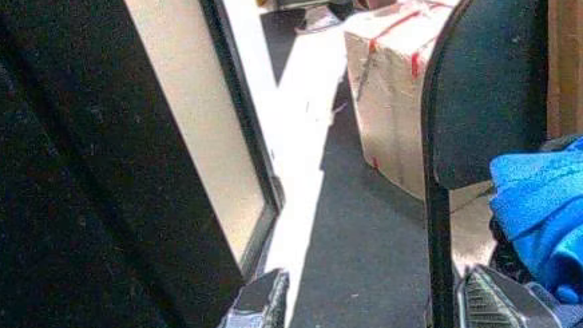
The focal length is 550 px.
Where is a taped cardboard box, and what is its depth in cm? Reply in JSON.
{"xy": [392, 39], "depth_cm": 102.0}
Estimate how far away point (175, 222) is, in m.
0.34
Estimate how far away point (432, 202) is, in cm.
47.0
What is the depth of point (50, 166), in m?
0.22
